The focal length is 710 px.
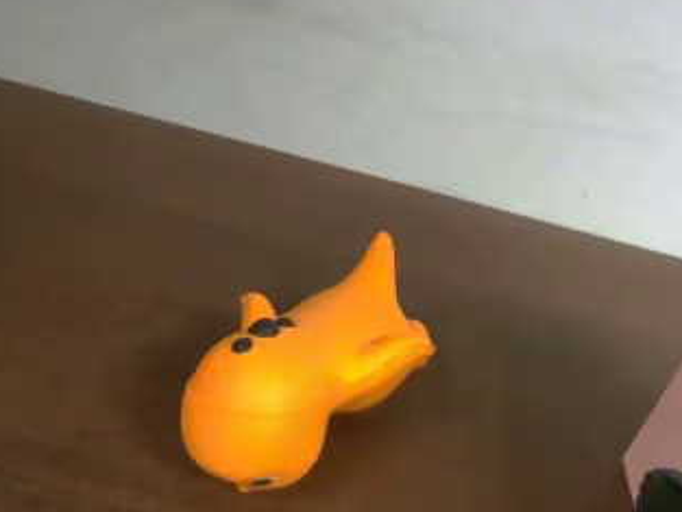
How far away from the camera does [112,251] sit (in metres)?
0.439

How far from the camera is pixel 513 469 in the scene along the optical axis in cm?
35.7

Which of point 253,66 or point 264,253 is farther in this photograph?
point 253,66

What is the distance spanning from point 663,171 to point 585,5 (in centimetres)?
15.3

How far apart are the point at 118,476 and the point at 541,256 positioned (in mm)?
387

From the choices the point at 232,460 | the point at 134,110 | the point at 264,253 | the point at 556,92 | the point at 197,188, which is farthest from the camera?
the point at 134,110

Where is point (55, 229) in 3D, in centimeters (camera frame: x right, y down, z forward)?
(-18.4, -1.7, 44.6)

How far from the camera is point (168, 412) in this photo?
334 millimetres

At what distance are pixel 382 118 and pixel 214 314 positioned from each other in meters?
0.276

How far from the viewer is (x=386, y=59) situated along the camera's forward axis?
23.19 inches

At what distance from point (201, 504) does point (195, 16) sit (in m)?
0.434

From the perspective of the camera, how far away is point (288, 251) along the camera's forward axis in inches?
19.20

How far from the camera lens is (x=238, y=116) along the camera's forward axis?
628mm

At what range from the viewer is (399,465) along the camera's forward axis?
342 mm

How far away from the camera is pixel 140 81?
626mm

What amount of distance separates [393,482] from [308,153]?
0.366 meters

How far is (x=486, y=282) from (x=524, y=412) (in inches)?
5.35

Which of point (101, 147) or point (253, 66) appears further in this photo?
point (253, 66)

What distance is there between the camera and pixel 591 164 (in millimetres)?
604

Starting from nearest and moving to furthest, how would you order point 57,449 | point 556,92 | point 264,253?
point 57,449, point 264,253, point 556,92

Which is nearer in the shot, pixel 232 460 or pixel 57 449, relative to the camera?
pixel 232 460

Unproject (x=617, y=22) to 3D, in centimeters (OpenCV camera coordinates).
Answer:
(21.2, -17.9, 55.4)

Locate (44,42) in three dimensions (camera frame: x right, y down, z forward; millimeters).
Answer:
(-267, -192, 622)
